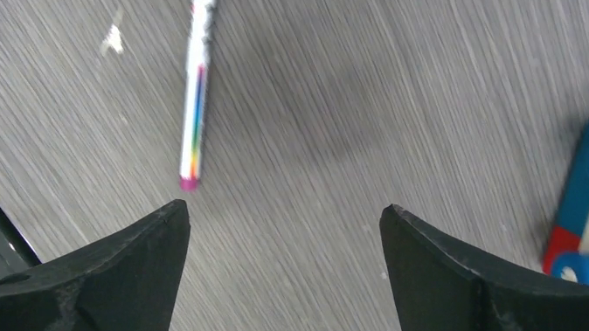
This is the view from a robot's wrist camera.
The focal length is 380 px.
Which way is the marker from the fingertips, left or right, and how far?
Answer:
left by 0.049 m
How far is the marker in front of your fingers, counting only the gripper's forward direction?
Answer:
0.047 m
